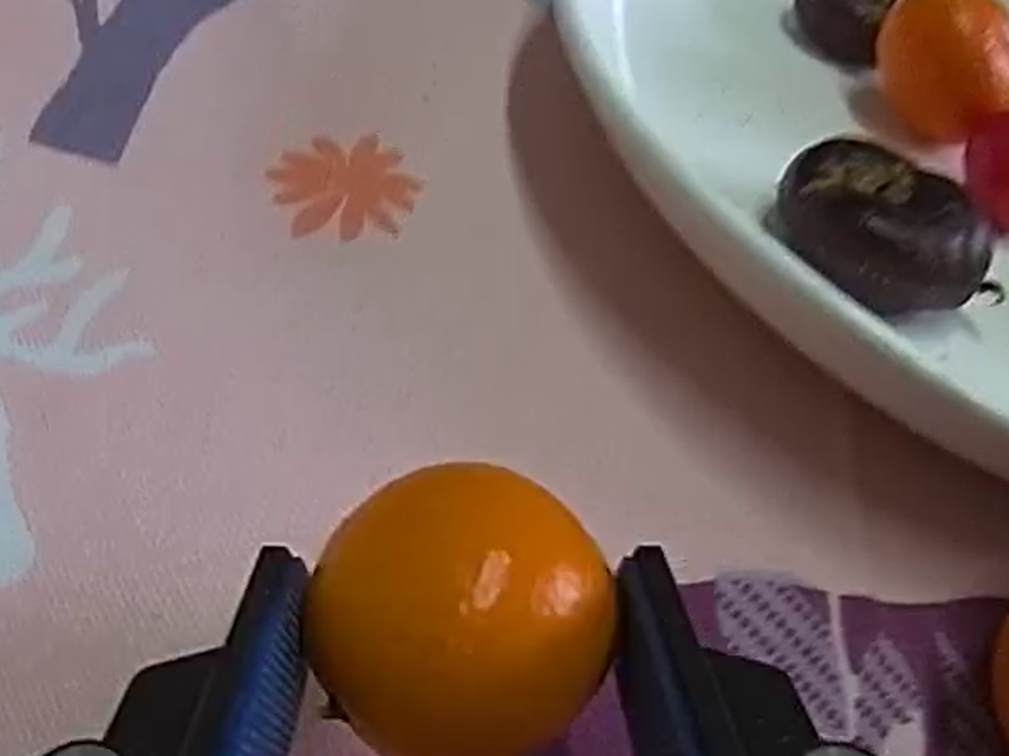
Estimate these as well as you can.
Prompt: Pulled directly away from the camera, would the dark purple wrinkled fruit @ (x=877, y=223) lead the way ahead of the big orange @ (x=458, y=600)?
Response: Yes.

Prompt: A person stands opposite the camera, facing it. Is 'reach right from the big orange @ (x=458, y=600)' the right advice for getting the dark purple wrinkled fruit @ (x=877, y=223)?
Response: No.

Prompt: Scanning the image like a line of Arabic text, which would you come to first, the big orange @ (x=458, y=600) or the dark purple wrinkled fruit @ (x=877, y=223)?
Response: The dark purple wrinkled fruit.

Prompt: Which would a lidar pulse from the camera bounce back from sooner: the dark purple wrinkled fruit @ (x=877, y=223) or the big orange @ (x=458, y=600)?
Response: The big orange.

